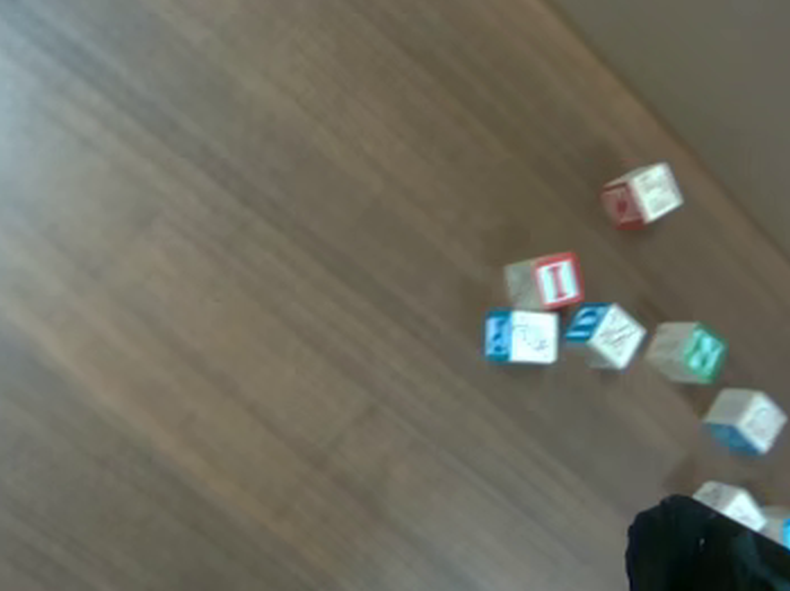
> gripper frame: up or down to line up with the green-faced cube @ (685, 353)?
Down.
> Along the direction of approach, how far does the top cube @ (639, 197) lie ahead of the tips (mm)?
370 mm.
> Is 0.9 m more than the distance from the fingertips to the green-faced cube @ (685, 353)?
Yes.
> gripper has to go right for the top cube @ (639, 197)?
Yes.
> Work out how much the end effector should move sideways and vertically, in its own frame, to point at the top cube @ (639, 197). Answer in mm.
218 mm right, 87 mm down.
